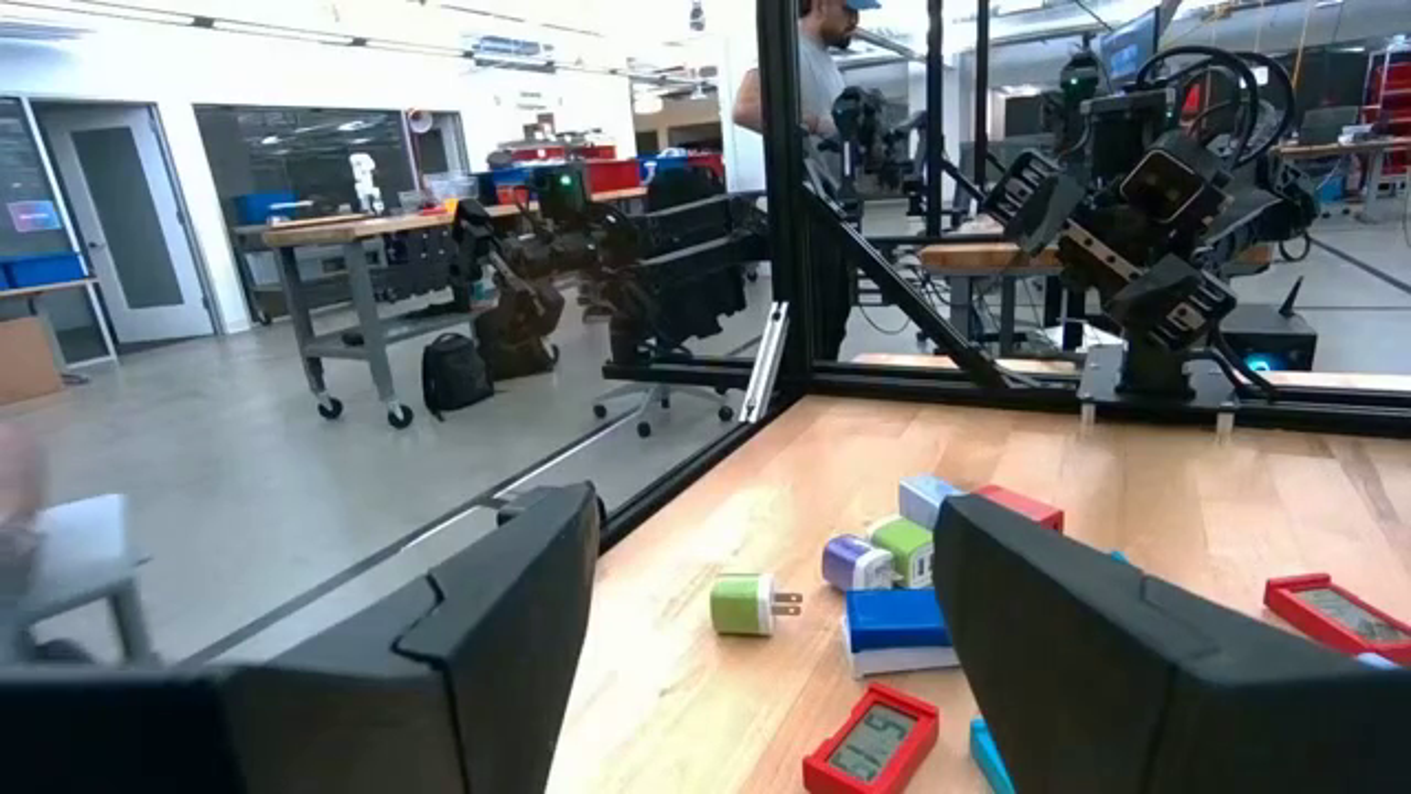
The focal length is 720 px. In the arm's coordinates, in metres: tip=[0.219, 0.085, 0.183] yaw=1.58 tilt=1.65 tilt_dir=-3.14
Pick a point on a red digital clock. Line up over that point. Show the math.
Red digital clock: at (865, 762)
Spot straight below the gripper: below the image
Gap right in the image ≈ 0.042 m
Gap up in the image ≈ 0.151 m
Image right, in the arm's axes = (cos(yaw), sin(yaw)) = (cos(1.58), sin(1.58)) = (-0.009, 1.000)
Image up, in the arm's axes = (-sin(yaw), cos(yaw)) = (-1.000, -0.009)
Move = gap right · image right + gap up · image up = 0.042 · (-0.009, 1.000) + 0.151 · (-1.000, -0.009) = (-0.151, 0.041) m
Target = tip + move = (0.219, 0.085) + (-0.151, 0.041) = (0.068, 0.126) m
Distance to move = √((-0.151)² + 0.041²) = 0.156 m
Lined up already (within 0.02 m)? 0.156 ≥ 0.02, so no
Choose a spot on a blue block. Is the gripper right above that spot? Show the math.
Blue block: at (894, 616)
Spot straight below the gripper: below the image
Gap right in the image ≈ 0.072 m
Gap up in the image ≈ 0.219 m
Image right, in the arm's axes = (cos(yaw), sin(yaw)) = (cos(1.58), sin(1.58)) = (-0.009, 1.000)
Image up, in the arm's axes = (-sin(yaw), cos(yaw)) = (-1.000, -0.009)
Move = gap right · image right + gap up · image up = 0.072 · (-0.009, 1.000) + 0.219 · (-1.000, -0.009) = (-0.220, 0.070) m
Target = tip + move = (0.219, 0.085) + (-0.220, 0.070) = (-0.001, 0.155) m
Distance to move = √((-0.220)² + 0.070²) = 0.231 m
Lined up (within 0.02 m)? 0.231 ≥ 0.02, so no
